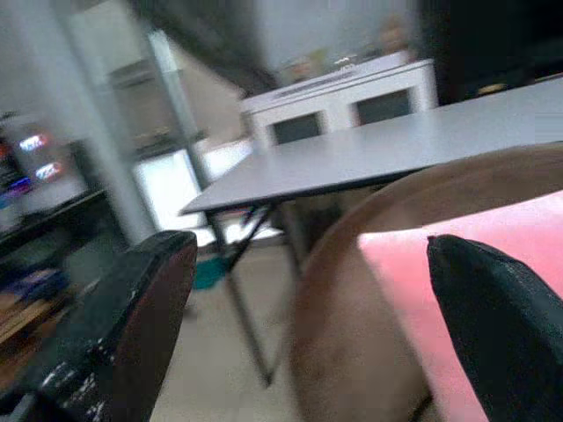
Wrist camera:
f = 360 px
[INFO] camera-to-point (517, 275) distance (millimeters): 72
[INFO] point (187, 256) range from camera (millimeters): 92
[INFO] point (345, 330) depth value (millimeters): 545
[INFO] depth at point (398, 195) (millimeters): 694
